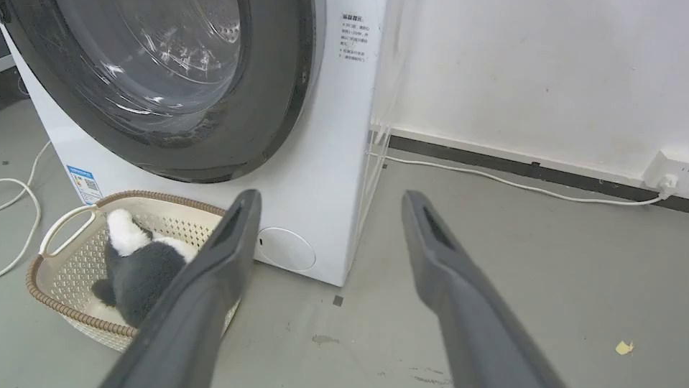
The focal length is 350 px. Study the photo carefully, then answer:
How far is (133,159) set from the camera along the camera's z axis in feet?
1.733

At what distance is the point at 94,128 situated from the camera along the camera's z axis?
51.5cm

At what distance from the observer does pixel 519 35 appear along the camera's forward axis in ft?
2.628

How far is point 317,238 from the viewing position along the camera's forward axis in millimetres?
587

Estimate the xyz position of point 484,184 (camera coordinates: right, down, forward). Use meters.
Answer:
(0.379, -0.028, 0.981)

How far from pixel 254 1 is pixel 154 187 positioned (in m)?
0.426

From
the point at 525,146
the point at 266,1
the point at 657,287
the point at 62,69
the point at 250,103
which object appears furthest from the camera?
the point at 525,146

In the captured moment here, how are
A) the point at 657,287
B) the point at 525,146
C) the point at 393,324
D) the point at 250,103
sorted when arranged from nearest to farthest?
the point at 250,103 < the point at 393,324 < the point at 657,287 < the point at 525,146

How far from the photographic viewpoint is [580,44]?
78.0cm

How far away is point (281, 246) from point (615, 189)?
0.894m

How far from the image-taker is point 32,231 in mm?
715

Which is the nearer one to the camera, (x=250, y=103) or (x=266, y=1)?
(x=266, y=1)

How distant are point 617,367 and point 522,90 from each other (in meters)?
0.603

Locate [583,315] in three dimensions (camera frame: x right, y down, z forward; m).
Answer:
(0.452, 0.231, 0.695)

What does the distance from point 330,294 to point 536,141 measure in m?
0.675

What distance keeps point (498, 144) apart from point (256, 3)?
808mm

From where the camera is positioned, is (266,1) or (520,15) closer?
(266,1)

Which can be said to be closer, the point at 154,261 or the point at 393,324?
the point at 154,261

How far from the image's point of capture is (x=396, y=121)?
1.012m

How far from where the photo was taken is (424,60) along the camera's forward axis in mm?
887

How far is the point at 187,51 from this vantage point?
0.485 metres

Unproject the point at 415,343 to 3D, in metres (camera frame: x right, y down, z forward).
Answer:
(0.122, 0.257, 0.625)

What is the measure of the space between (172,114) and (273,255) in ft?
0.994
